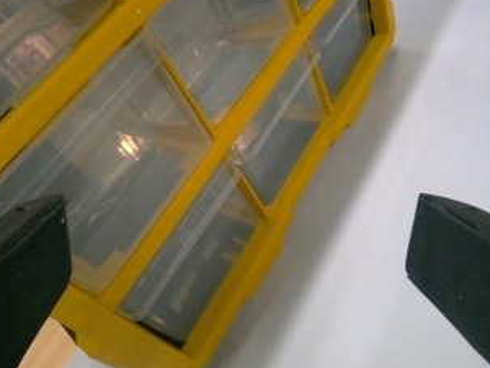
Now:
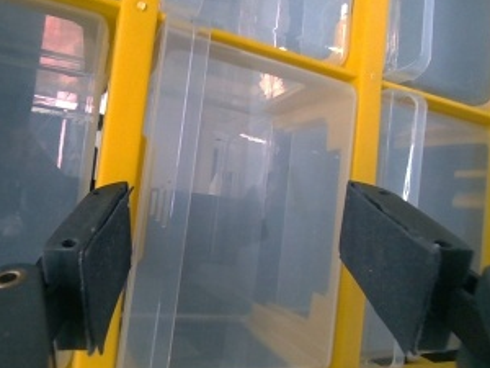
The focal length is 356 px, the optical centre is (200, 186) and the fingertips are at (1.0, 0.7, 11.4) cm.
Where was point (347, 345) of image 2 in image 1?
[119, 285]
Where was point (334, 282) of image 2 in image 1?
[135, 242]
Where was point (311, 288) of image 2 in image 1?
[114, 245]
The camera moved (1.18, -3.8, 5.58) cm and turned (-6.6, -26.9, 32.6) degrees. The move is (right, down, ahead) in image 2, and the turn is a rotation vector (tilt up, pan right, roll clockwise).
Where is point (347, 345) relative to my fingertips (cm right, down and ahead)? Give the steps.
Match in image 1: (119, 285)
Lens distortion: small
Without the rotation = (119, 285) rotated by (6.6, 26.9, -32.6) degrees = (337, 227)
Shift in y = 227 - 345 = -118 px
Pixels from centre = 227 - 186 = 41 px
Depth = (focal length × move down - pixels from centre × move ahead) / shift = (356 × (-3.8) - 41 × 5.58) / (-118) = (-1352.8 - 228.78) / (-118) = -1581.58 / (-118) = 13.4 cm
Right of the camera = (x - centre x) × depth / focal length = (347 - 200) × 13.4 / 356 = 5.5 cm
Down from the camera = (y - centre y) × depth / focal length = (345 - 186) × 13.4 / 356 = 6.0 cm
From the fingertips = (right, down, depth) - fingertips = (5.5, 6.0, 13.4) - (1.0, 0.7, 11.4) = (4.5, 5.3, 2.0) cm
If I closed now, would that point be between the fingertips? no
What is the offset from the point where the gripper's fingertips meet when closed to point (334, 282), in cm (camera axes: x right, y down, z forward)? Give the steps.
Match in image 1: (135, 242)
Lens distortion: small
Without the rotation = (135, 242) rotated by (6.6, 26.9, -32.6) degrees = (327, 182)
Shift in y = 182 - 282 = -100 px
Pixels from centre = 182 - 186 = -4 px
Depth = (focal length × move down - pixels from centre × move ahead) / shift = (356 × (-3.8) - (-4) × 5.58) / (-100) = (-1352.8 - (-22.32)) / (-100) = -1330.48 / (-100) = 13.3 cm
Right of the camera = (x - centre x) × depth / focal length = (334 - 200) × 13.3 / 356 = 5.0 cm
Down from the camera = (y - centre y) × depth / focal length = (282 - 186) × 13.3 / 356 = 3.6 cm
From the fingertips = (right, down, depth) - fingertips = (5.0, 3.6, 13.3) - (1.0, 0.7, 11.4) = (4.0, 2.9, 1.9) cm
If I closed now, would that point be between the fingertips? no
